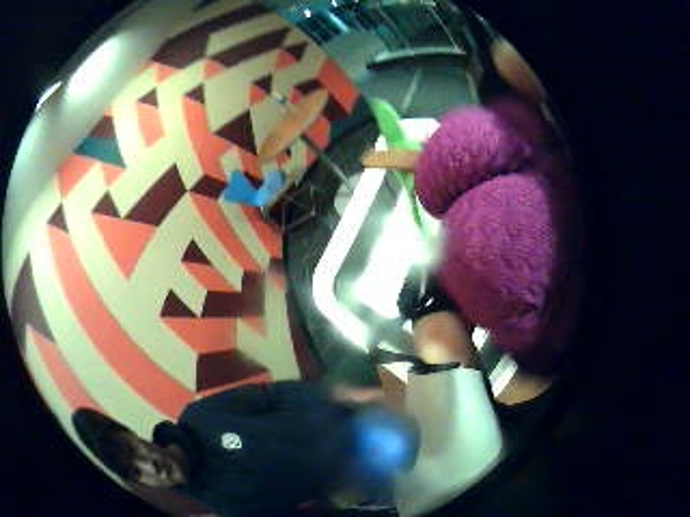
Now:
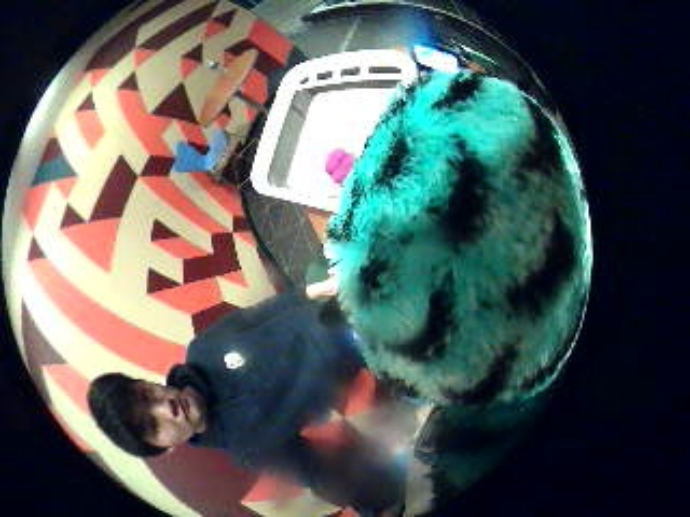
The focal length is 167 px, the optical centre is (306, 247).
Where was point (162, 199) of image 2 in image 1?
[205, 221]
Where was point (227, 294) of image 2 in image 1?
[242, 340]
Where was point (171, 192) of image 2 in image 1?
[215, 217]
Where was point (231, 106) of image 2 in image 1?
[293, 147]
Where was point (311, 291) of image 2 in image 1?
[338, 394]
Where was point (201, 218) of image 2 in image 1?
[238, 252]
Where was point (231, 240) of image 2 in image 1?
[263, 282]
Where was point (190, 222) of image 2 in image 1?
[226, 253]
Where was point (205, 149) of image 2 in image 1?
[259, 184]
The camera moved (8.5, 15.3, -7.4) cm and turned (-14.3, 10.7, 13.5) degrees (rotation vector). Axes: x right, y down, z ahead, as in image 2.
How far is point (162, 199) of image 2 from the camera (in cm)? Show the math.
Same point in image 1: (205, 221)
Lens distortion: too large to triangulate
Depth by eye ≈ 122.1 cm
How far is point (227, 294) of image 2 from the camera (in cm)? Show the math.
Same point in image 1: (242, 340)
Lens distortion: too large to triangulate
Depth by eye ≈ 118.2 cm
